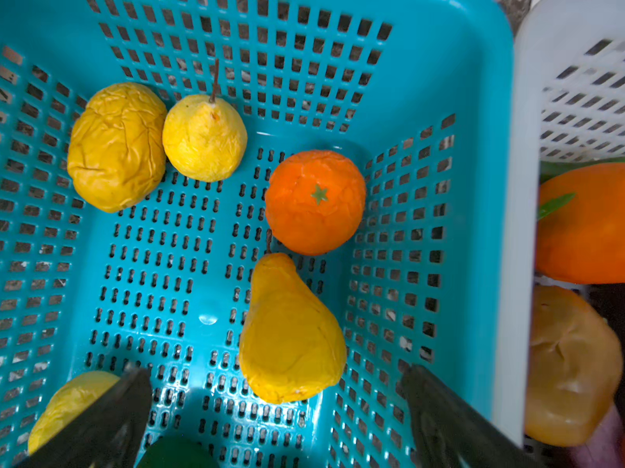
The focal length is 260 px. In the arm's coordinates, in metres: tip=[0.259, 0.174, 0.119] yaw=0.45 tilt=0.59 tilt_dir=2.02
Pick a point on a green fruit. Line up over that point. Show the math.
Green fruit: at (173, 452)
Where the gripper would land: (275, 345)
Gap right in the image ≈ -0.062 m
Gap up in the image ≈ -0.067 m
Image right, in the arm's axes = (cos(yaw), sin(yaw)) = (cos(0.45), sin(0.45)) = (0.900, 0.435)
Image up, in the arm's axes = (-sin(yaw), cos(yaw)) = (-0.435, 0.900)
Move = gap right · image right + gap up · image up = -0.062 · (0.900, 0.435) + (-0.067) · (-0.435, 0.900) = (-0.027, -0.087) m
New position = tip + move = (0.259, 0.174) + (-0.027, -0.087) = (0.232, 0.087) m
Distance to move = √((-0.027)² + (-0.087)²) = 0.091 m
Lined up before moving (within 0.02 m)? 0.091 ≥ 0.02, so no
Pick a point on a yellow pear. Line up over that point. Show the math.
Yellow pear: at (292, 346)
Where the gripper would land: (275, 345)
Gap right in the image ≈ 0.009 m
Gap up in the image ≈ -0.001 m
Image right, in the arm's axes = (cos(yaw), sin(yaw)) = (cos(0.45), sin(0.45)) = (0.900, 0.435)
Image up, in the arm's axes = (-sin(yaw), cos(yaw)) = (-0.435, 0.900)
Move = gap right · image right + gap up · image up = 0.009 · (0.900, 0.435) + (-0.001) · (-0.435, 0.900) = (0.009, 0.003) m
New position = tip + move = (0.259, 0.174) + (0.009, 0.003) = (0.268, 0.177) m
Distance to move = √(0.009² + 0.003²) = 0.009 m
Lined up before moving (within 0.02 m)? 0.009 < 0.02, so yes
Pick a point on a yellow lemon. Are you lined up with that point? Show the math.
Yellow lemon: at (87, 387)
Where the gripper would land: (275, 345)
Gap right in the image ≈ -0.114 m
Gap up in the image ≈ -0.029 m
Image right, in the arm's axes = (cos(yaw), sin(yaw)) = (cos(0.45), sin(0.45)) = (0.900, 0.435)
Image up, in the arm's axes = (-sin(yaw), cos(yaw)) = (-0.435, 0.900)
Move = gap right · image right + gap up · image up = -0.114 · (0.900, 0.435) + (-0.029) · (-0.435, 0.900) = (-0.090, -0.076) m
New position = tip + move = (0.259, 0.174) + (-0.090, -0.076) = (0.169, 0.098) m
Distance to move = √((-0.090)² + (-0.076)²) = 0.118 m
Lined up (within 0.02 m)? 0.118 ≥ 0.02, so no
